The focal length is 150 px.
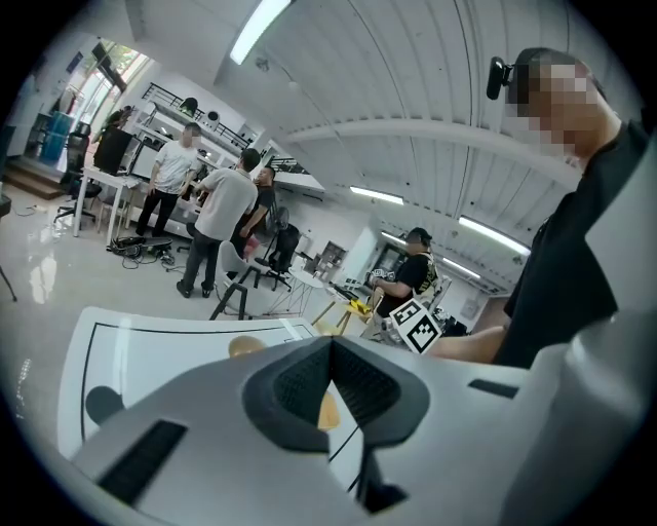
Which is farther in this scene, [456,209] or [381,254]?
[381,254]

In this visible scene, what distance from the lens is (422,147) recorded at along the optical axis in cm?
161.2

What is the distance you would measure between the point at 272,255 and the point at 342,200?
125.81 inches

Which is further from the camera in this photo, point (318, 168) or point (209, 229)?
point (318, 168)

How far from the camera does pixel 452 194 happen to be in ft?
6.72

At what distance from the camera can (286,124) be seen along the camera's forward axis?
2466 mm

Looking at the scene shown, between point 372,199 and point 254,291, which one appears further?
point 372,199

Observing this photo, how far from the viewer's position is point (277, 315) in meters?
1.93

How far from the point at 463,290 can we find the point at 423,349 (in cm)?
589.4

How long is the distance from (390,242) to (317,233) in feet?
8.19

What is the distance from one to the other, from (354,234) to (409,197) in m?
2.06

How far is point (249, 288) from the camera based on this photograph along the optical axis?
1.36m

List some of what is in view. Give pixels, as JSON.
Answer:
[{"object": "container", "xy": [325, 408]}]

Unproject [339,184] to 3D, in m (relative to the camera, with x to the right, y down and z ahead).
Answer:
(0.259, -2.194, 4.145)

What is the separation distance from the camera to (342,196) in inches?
184.93

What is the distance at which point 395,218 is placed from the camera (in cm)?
427.2

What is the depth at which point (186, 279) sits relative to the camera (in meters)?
1.19

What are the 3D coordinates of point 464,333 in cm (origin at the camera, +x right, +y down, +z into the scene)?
(339.3, 182.7, 297.6)
